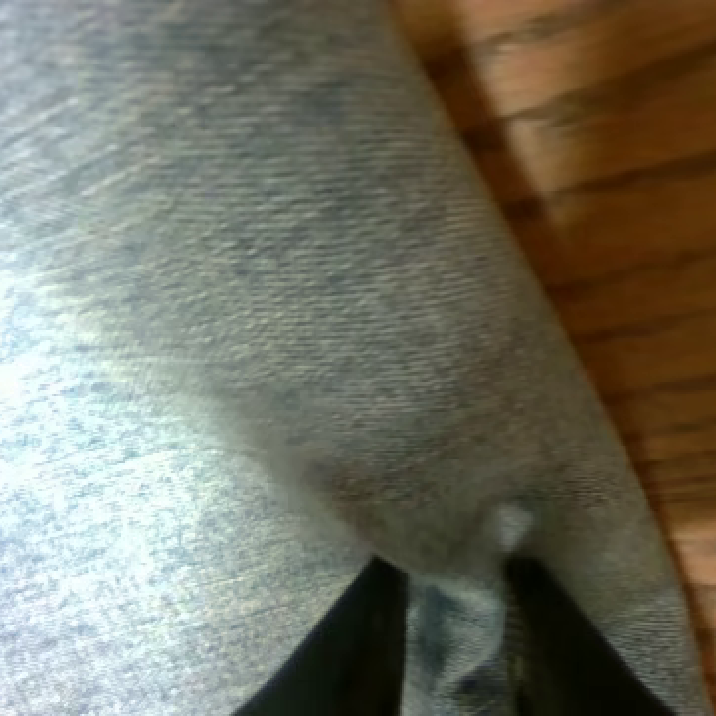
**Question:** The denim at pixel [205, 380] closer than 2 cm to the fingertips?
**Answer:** no

